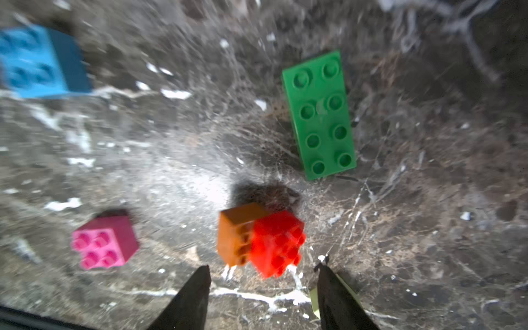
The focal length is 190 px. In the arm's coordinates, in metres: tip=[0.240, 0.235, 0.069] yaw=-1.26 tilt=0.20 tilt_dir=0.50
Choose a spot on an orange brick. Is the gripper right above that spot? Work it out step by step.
Orange brick: pixel (237, 219)
Where the gripper would land: (263, 251)
Gap right in the image ≈ -0.018 m
Gap up in the image ≈ 0.012 m
Image right, in the arm's axes = (cos(yaw), sin(yaw)) = (cos(-1.26), sin(-1.26)) = (0.306, -0.952)
Image up, in the arm's axes = (-sin(yaw), cos(yaw)) = (0.952, 0.306)
Move = gap right × image right + gap up × image up = -0.018 × (0.306, -0.952) + 0.012 × (0.952, 0.306) = (0.006, 0.021) m
New position = tip + move = (0.240, 0.235) + (0.006, 0.021) = (0.246, 0.256) m
Length of the move = √(0.006² + 0.021²) = 0.022 m
Lined up (within 0.02 m)? 0.022 ≥ 0.02, so no
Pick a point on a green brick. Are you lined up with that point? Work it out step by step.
Green brick: pixel (314, 83)
Where the gripper would land: (263, 251)
Gap right in the image ≈ 0.027 m
Gap up in the image ≈ 0.090 m
Image right, in the arm's axes = (cos(yaw), sin(yaw)) = (cos(-1.26), sin(-1.26)) = (0.306, -0.952)
Image up, in the arm's axes = (-sin(yaw), cos(yaw)) = (0.952, 0.306)
Move = gap right × image right + gap up × image up = 0.027 × (0.306, -0.952) + 0.090 × (0.952, 0.306) = (0.094, 0.002) m
New position = tip + move = (0.240, 0.235) + (0.094, 0.002) = (0.334, 0.237) m
Length of the move = √(0.094² + 0.002²) = 0.094 m
Lined up (within 0.02 m)? 0.094 ≥ 0.02, so no
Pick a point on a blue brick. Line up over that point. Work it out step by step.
Blue brick: pixel (44, 72)
Where the gripper would land: (263, 251)
Gap right in the image ≈ -0.127 m
Gap up in the image ≈ 0.095 m
Image right, in the arm's axes = (cos(yaw), sin(yaw)) = (cos(-1.26), sin(-1.26)) = (0.306, -0.952)
Image up, in the arm's axes = (-sin(yaw), cos(yaw)) = (0.952, 0.306)
Move = gap right × image right + gap up × image up = -0.127 × (0.306, -0.952) + 0.095 × (0.952, 0.306) = (0.052, 0.150) m
New position = tip + move = (0.240, 0.235) + (0.052, 0.150) = (0.292, 0.385) m
Length of the move = √(0.052² + 0.150²) = 0.159 m
Lined up already (within 0.02 m)? 0.159 ≥ 0.02, so no
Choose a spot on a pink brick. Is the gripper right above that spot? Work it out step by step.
Pink brick: pixel (105, 243)
Where the gripper would land: (263, 251)
Gap right in the image ≈ -0.120 m
Gap up in the image ≈ -0.013 m (measured parallel to the ground, though from here the point appears above the landing spot)
Image right, in the arm's axes = (cos(yaw), sin(yaw)) = (cos(-1.26), sin(-1.26)) = (0.306, -0.952)
Image up, in the arm's axes = (-sin(yaw), cos(yaw)) = (0.952, 0.306)
Move = gap right × image right + gap up × image up = -0.120 × (0.306, -0.952) + (-0.013) × (0.952, 0.306) = (-0.049, 0.110) m
New position = tip + move = (0.240, 0.235) + (-0.049, 0.110) = (0.191, 0.345) m
Length of the move = √((-0.049)² + 0.110²) = 0.120 m
Lined up (within 0.02 m)? 0.120 ≥ 0.02, so no
